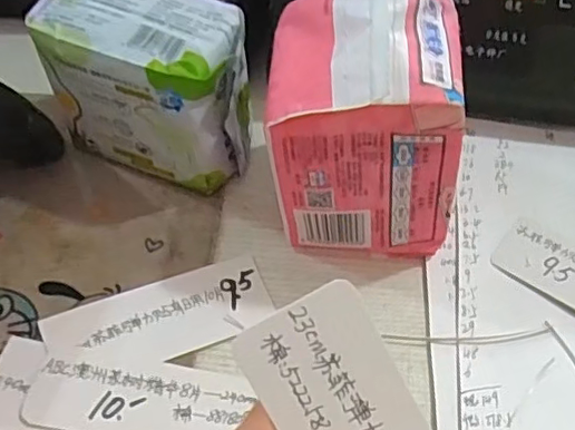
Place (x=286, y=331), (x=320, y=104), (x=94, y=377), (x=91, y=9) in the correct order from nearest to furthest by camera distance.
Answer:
(x=286, y=331), (x=320, y=104), (x=94, y=377), (x=91, y=9)

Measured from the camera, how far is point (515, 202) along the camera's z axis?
1.225 feet

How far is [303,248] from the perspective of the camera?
1.161 ft

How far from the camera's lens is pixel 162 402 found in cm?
30.1

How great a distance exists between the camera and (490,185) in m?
0.380

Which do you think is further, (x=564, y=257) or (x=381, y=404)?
(x=564, y=257)

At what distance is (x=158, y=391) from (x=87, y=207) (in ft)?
0.404

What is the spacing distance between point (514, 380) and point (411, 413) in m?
0.130

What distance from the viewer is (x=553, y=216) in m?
0.366

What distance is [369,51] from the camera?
0.930ft

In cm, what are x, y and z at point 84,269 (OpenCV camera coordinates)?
(-10.7, 2.9, 34.7)

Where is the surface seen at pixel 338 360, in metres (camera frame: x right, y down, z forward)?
(0.016, 0.046, 0.196)

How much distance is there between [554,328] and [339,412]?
176 mm

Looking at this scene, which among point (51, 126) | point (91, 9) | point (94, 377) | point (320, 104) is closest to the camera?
point (320, 104)

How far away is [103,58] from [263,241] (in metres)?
0.123

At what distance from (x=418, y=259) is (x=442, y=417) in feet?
0.296

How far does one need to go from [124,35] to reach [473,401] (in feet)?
0.813

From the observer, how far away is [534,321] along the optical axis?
323mm

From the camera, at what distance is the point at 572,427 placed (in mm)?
289

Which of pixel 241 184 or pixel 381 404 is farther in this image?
pixel 241 184

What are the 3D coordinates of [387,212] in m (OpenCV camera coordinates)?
(0.051, -0.001, 0.322)

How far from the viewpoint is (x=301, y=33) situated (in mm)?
312

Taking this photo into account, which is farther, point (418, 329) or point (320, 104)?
point (418, 329)
